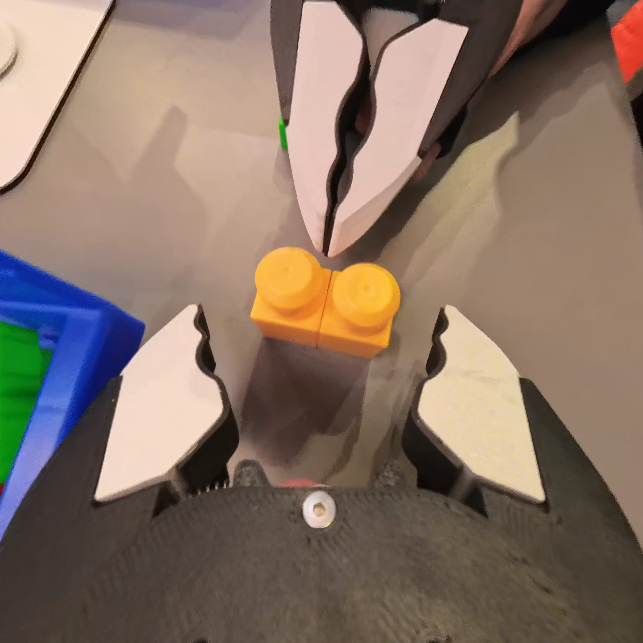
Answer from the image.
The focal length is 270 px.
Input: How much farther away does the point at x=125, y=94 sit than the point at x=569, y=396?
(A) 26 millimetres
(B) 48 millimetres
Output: B
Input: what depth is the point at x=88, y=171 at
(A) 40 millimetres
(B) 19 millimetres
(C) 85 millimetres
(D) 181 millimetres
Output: D
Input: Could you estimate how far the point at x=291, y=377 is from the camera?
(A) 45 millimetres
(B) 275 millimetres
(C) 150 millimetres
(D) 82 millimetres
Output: C
